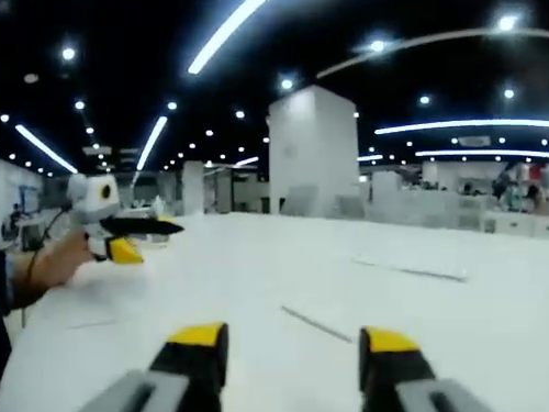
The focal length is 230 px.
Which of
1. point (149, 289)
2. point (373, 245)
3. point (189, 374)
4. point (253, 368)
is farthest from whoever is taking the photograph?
point (373, 245)

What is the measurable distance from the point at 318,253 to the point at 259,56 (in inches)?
121.68

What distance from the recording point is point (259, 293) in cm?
30.7

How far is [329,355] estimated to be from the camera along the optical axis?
0.533ft

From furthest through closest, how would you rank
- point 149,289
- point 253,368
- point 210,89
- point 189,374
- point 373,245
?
1. point 210,89
2. point 373,245
3. point 149,289
4. point 253,368
5. point 189,374

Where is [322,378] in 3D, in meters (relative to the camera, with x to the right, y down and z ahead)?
(0.034, 0.128, 0.134)

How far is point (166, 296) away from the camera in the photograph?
0.939 ft

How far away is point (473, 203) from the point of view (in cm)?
149.2

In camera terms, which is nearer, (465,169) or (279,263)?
(279,263)

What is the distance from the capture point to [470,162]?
13.828 feet

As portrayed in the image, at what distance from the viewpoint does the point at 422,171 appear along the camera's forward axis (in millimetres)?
5278

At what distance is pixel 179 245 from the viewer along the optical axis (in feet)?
2.099

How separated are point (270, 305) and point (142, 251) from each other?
46.1 centimetres

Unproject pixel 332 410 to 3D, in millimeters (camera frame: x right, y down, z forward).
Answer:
(34, 129, 100)

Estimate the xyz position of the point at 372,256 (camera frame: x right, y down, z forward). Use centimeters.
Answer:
(21.8, 11.1, 47.2)

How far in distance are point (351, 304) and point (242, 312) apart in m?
0.136

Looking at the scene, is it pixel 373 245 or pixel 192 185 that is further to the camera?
pixel 192 185

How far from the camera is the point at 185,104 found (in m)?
3.791

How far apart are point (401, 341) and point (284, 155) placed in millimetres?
3666

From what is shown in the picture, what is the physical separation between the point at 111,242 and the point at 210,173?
21.020ft

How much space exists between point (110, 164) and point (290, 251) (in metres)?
6.912

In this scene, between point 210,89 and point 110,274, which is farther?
point 210,89

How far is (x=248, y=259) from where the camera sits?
0.490 meters
